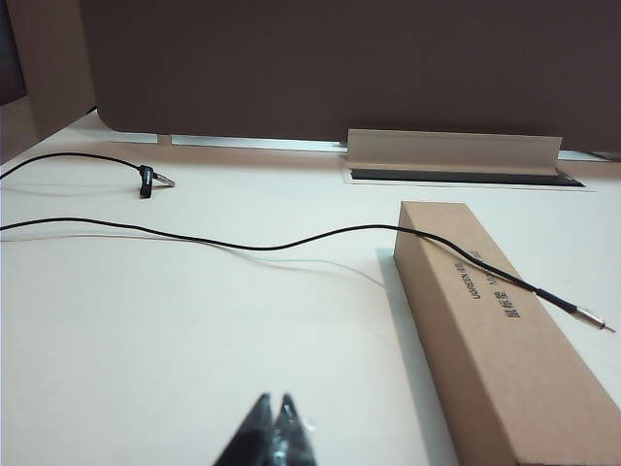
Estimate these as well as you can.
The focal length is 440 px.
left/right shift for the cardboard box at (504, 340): Right: 119 mm.
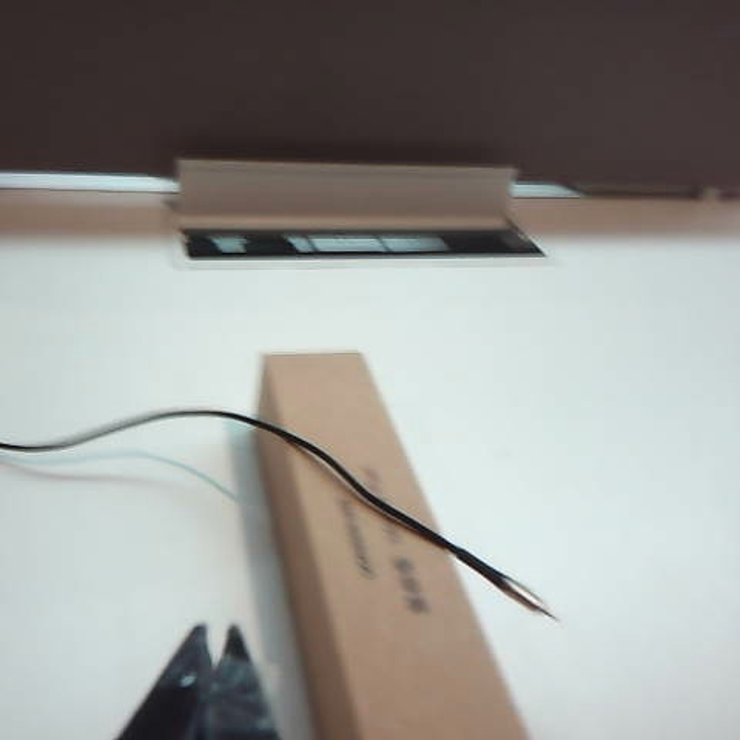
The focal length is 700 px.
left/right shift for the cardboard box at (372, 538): Right: 49 mm.
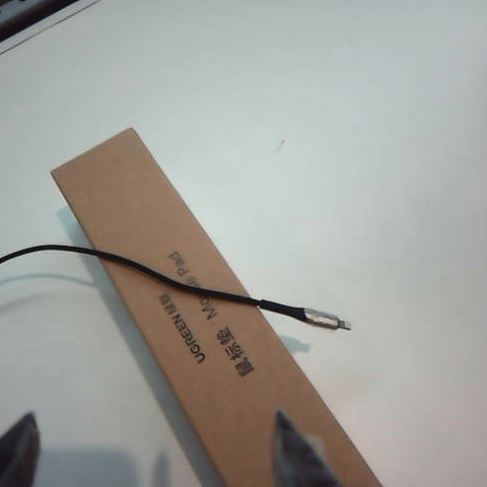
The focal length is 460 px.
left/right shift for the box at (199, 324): Right: 8 mm.
